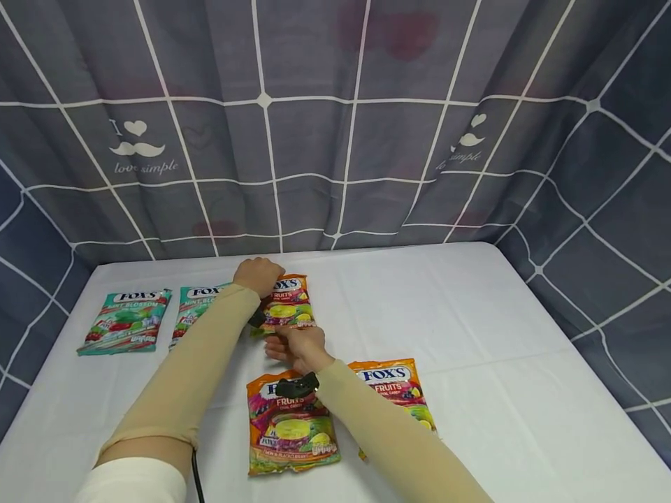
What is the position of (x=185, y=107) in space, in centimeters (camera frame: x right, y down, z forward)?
(-24.0, -25.7, 50.4)

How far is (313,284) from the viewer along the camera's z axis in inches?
29.99

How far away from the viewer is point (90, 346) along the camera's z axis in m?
0.565

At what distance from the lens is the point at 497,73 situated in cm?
53.6

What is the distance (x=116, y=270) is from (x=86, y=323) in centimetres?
16.0

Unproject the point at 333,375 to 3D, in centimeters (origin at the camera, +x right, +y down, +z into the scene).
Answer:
(-0.4, 19.7, 46.3)

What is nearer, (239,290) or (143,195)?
(239,290)

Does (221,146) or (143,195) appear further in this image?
(143,195)

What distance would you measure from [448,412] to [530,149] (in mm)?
578

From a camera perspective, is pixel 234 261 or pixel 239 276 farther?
pixel 234 261

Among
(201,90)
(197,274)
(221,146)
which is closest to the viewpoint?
(201,90)

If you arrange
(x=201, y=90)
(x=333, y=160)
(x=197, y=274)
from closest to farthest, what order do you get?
1. (x=201, y=90)
2. (x=333, y=160)
3. (x=197, y=274)

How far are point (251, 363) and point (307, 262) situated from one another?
312mm

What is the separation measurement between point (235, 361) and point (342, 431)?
0.755ft

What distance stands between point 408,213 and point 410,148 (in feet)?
0.578

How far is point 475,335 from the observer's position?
0.663 metres

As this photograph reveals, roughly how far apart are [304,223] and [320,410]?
1.406 ft

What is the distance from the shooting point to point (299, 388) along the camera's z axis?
0.453m

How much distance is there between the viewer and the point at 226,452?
51.4 cm

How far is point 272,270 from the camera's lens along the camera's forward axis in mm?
612

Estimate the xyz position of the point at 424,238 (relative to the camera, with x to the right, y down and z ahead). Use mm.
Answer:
(227, -36, 844)

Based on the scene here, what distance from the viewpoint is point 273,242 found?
765mm

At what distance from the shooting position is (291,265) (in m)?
0.809
